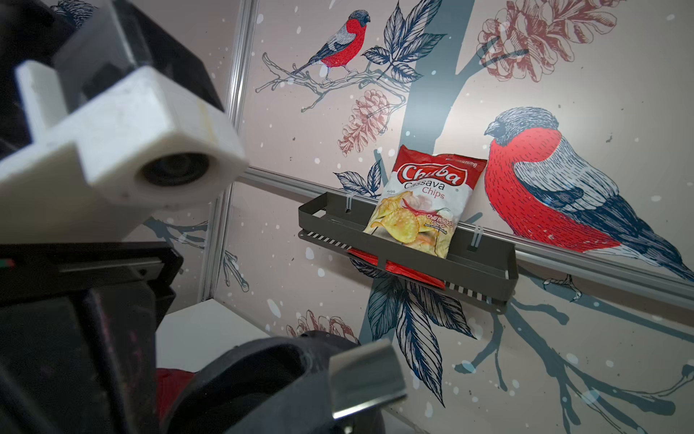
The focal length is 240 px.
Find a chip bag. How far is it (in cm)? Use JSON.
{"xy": [427, 190], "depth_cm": 46.5}
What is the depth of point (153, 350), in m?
0.09
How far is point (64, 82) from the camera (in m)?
0.07
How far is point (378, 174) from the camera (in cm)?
61.6
